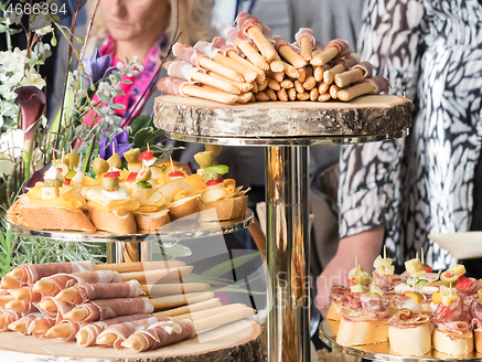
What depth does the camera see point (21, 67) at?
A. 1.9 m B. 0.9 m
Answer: A
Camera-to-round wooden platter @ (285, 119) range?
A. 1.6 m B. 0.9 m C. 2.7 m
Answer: A
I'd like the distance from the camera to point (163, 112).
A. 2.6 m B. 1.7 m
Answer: B
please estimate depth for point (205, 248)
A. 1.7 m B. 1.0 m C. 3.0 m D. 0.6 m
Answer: A
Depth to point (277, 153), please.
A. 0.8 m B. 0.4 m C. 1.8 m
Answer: C
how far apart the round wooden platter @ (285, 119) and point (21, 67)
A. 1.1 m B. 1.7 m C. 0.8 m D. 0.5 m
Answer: D
